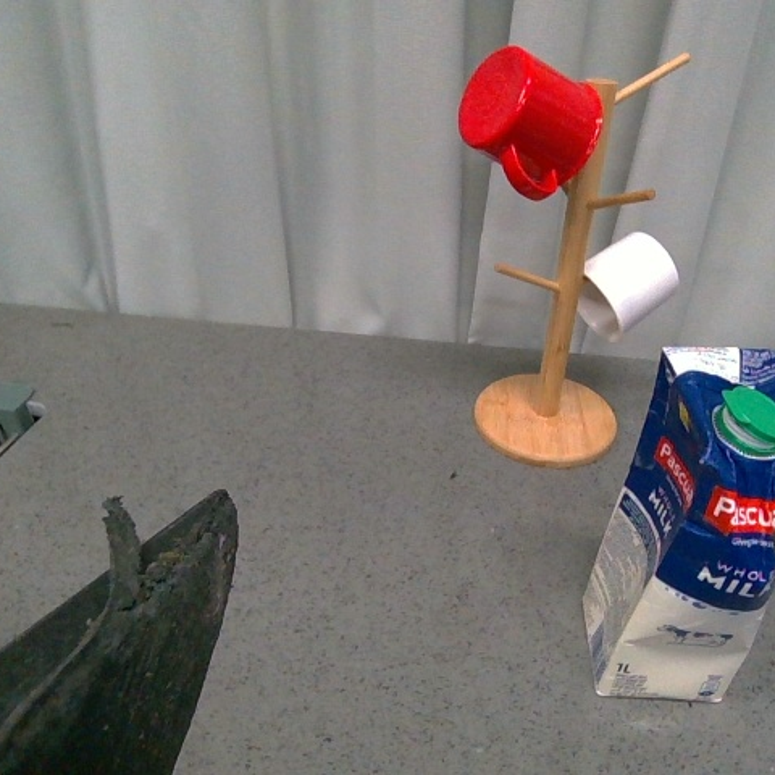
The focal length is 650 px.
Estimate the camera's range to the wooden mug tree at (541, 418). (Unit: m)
Around 0.587 m
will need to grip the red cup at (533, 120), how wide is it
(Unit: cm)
Around 9.4 cm
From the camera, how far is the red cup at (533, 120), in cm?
Around 40.0 cm
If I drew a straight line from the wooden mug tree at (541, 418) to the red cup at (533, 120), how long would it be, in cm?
Around 27.0 cm
